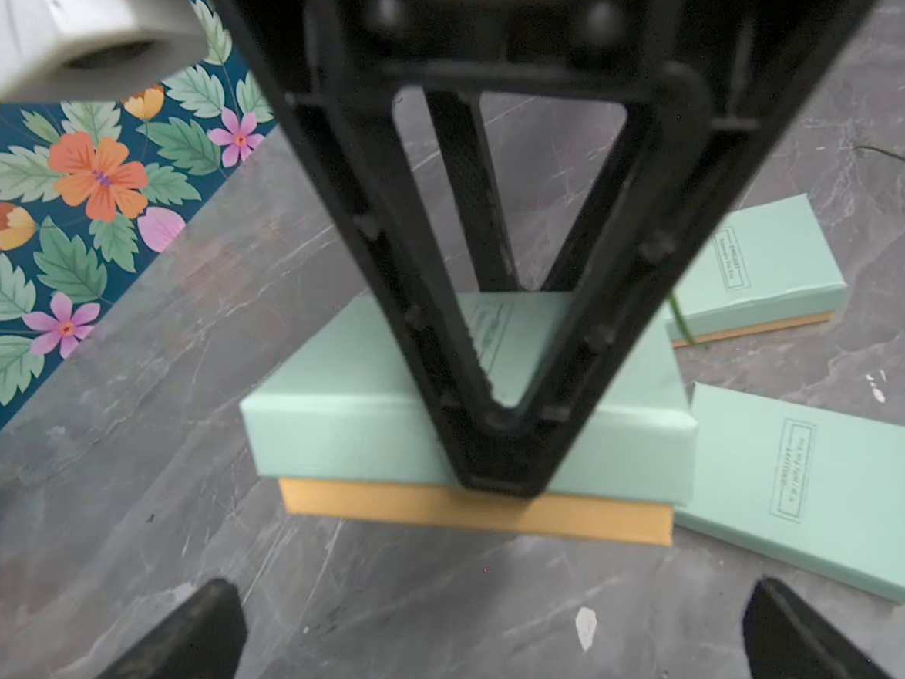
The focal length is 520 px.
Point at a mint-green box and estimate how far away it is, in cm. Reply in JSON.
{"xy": [816, 486], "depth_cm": 17.8}
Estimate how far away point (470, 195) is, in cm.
13.5
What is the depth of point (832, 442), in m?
0.183
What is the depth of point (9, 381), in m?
0.461
